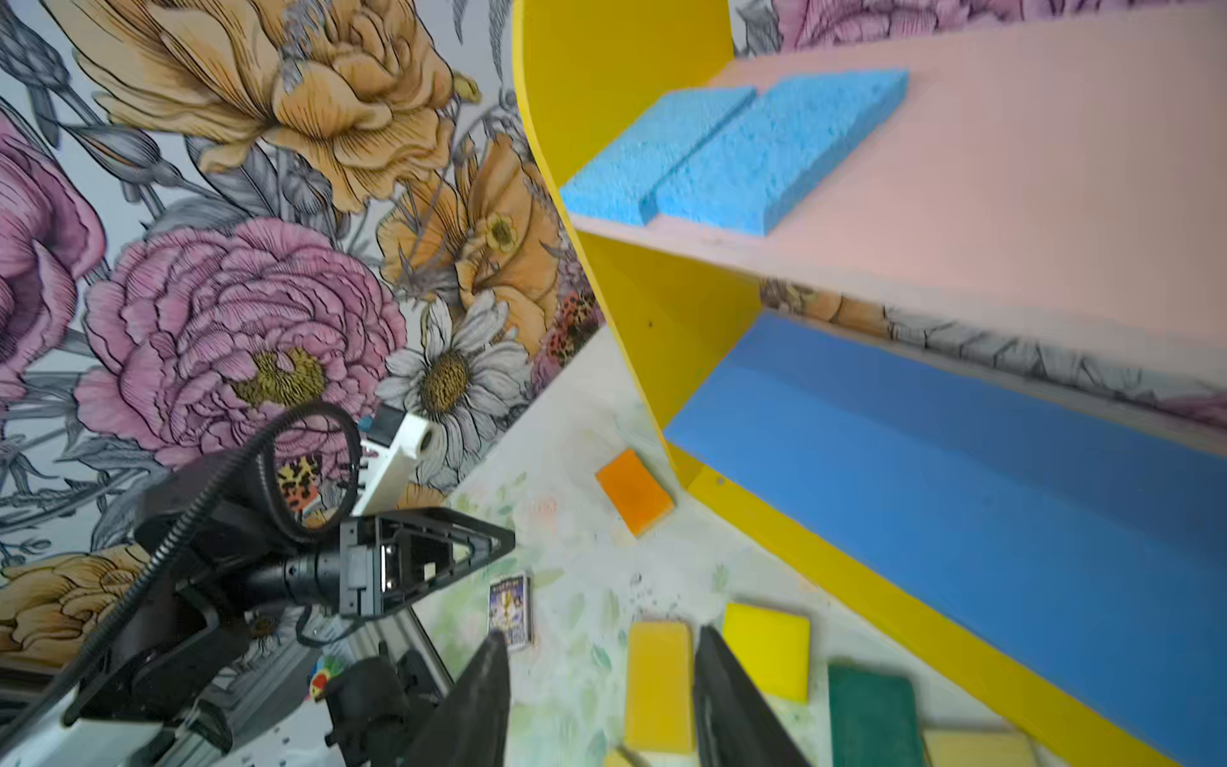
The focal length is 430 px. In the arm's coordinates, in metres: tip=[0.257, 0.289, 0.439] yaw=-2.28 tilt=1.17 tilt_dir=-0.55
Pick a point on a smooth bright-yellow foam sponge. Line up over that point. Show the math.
Smooth bright-yellow foam sponge: pixel (764, 635)
Spot straight below the gripper: (641, 677)
Error right in the picture ≈ 0.025 m
Error up in the picture ≈ 0.083 m
Picture right, in the arm's axes = (cos(yaw), sin(yaw)) = (cos(-2.28), sin(-2.28)) = (-0.651, -0.759)
Picture up, in the arm's axes = (-sin(yaw), cos(yaw)) = (0.759, -0.651)
Move = error right * picture right + error up * picture up = 0.025 * (-0.651, -0.759) + 0.083 * (0.759, -0.651) = (0.047, -0.073) m
Target = tip + move = (0.257, 0.289) + (0.047, -0.073) = (0.304, 0.216) m
Length of the move = sqrt(0.047^2 + (-0.073)^2) = 0.087 m
Lined up before the move (within 0.02 m)? 0.087 >= 0.02, so no
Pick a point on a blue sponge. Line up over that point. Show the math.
Blue sponge: pixel (739, 185)
Spot straight below the gripper: (641, 677)
Error right in the picture ≈ 0.070 m
Error up in the picture ≈ 0.200 m
Picture right, in the arm's axes = (cos(yaw), sin(yaw)) = (cos(-2.28), sin(-2.28)) = (-0.651, -0.759)
Picture up, in the arm's axes = (-sin(yaw), cos(yaw)) = (0.759, -0.651)
Move = error right * picture right + error up * picture up = 0.070 * (-0.651, -0.759) + 0.200 * (0.759, -0.651) = (0.106, -0.183) m
Target = tip + move = (0.257, 0.289) + (0.106, -0.183) = (0.363, 0.106) m
Length of the move = sqrt(0.106^2 + (-0.183)^2) = 0.211 m
Lined up before the move (within 0.02 m)? 0.211 >= 0.02, so no
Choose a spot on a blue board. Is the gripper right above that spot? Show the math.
Blue board: pixel (1037, 518)
Spot straight below the gripper: (641, 677)
Error right in the picture ≈ 0.241 m
Error up in the picture ≈ 0.117 m
Picture right, in the arm's axes = (cos(yaw), sin(yaw)) = (cos(-2.28), sin(-2.28)) = (-0.651, -0.759)
Picture up, in the arm's axes = (-sin(yaw), cos(yaw)) = (0.759, -0.651)
Move = error right * picture right + error up * picture up = 0.241 * (-0.651, -0.759) + 0.117 * (0.759, -0.651) = (-0.068, -0.259) m
Target = tip + move = (0.257, 0.289) + (-0.068, -0.259) = (0.189, 0.030) m
Length of the move = sqrt((-0.068)^2 + (-0.259)^2) = 0.268 m
Lined up (within 0.02 m)? 0.268 >= 0.02, so no
